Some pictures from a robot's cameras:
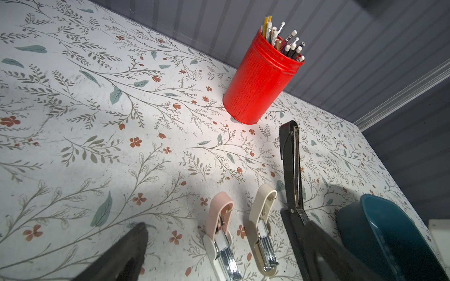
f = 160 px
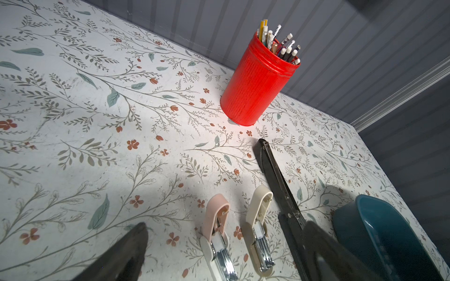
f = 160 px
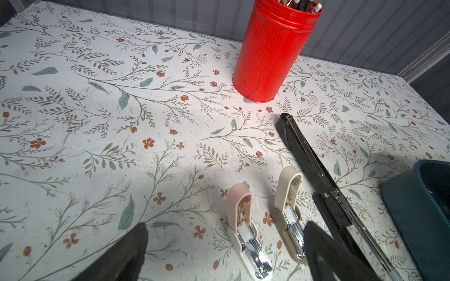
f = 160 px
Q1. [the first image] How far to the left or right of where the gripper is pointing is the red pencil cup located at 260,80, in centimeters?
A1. right: 6.9 cm

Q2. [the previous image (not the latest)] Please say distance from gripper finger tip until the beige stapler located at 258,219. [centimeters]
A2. 14.8 cm

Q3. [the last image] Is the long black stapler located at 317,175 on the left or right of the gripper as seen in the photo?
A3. right

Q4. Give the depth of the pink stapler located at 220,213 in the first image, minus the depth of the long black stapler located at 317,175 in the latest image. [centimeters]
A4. -7.3 cm

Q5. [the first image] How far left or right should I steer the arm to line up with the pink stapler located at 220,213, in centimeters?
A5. left: 0.3 cm

